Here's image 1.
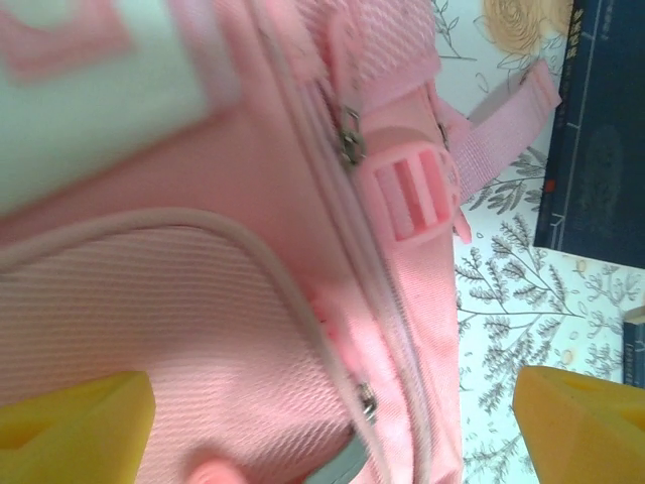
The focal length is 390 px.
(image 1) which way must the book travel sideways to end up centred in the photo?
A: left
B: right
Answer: A: left
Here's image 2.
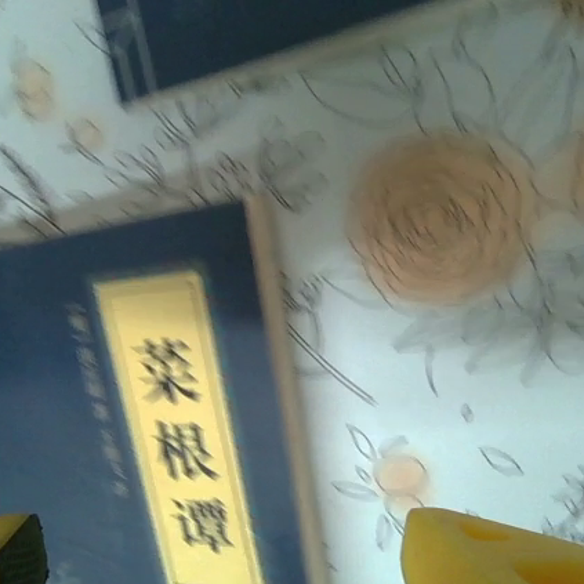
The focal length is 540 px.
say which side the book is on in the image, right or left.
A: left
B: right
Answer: A: left
